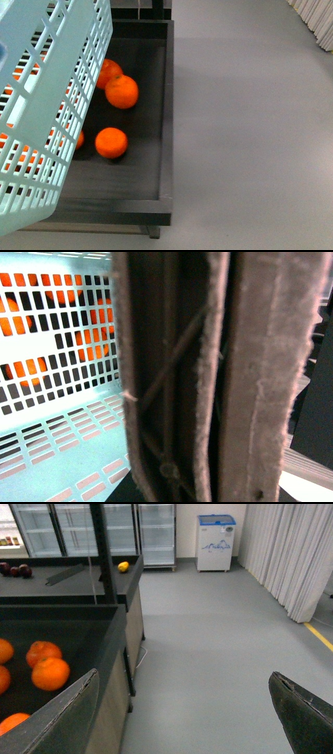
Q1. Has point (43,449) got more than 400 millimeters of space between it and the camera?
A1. No.

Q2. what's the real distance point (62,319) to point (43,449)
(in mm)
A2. Somewhere around 165 millimeters.

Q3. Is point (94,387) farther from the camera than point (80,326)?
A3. Yes.

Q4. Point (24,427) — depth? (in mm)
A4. It's 278 millimeters away.

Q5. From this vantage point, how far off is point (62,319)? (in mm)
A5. I'd estimate 270 millimeters.

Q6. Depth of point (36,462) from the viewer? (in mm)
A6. I'd estimate 233 millimeters.

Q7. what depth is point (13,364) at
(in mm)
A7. It's 251 millimeters away.

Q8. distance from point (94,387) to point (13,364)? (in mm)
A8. My estimate is 114 millimeters.

